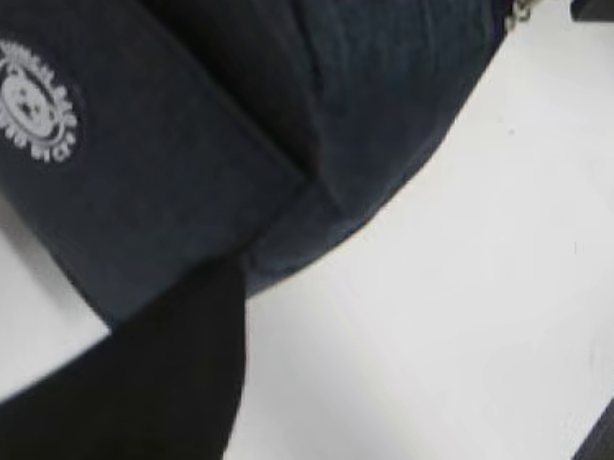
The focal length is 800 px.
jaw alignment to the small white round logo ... Left: 4.0 inches; up: 0.2 inches
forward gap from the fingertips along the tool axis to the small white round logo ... 3.4 inches
